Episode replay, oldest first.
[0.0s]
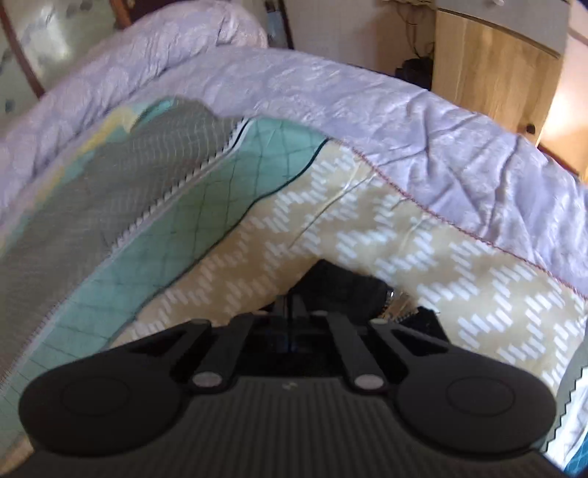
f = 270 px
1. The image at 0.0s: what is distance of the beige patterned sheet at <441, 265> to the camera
145 millimeters
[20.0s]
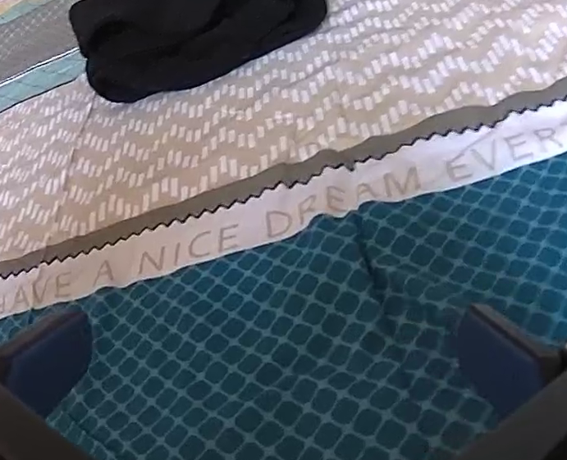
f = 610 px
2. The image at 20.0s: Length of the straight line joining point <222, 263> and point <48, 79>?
402 millimeters
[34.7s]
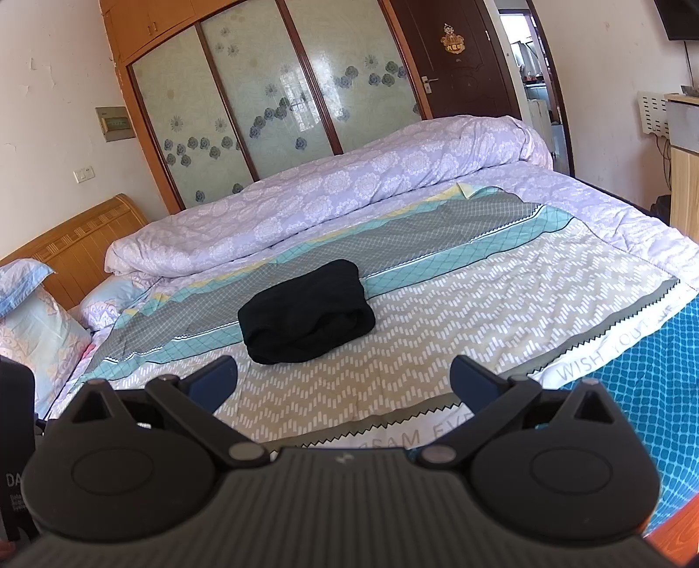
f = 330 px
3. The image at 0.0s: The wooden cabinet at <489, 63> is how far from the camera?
442 millimeters
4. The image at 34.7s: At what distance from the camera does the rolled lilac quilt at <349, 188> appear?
1059 millimeters
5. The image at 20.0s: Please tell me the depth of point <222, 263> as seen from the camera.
311 millimeters
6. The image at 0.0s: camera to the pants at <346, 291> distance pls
147 millimeters
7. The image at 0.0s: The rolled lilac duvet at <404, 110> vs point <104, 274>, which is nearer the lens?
point <104, 274>
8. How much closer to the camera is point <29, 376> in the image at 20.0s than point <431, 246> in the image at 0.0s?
49 millimeters
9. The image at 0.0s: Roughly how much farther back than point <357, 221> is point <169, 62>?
371 millimeters
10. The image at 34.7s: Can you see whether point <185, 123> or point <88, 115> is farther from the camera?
point <185, 123>
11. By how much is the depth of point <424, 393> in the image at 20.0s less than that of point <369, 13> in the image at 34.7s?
1432 millimeters
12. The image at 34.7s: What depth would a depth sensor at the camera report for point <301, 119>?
2019 millimeters
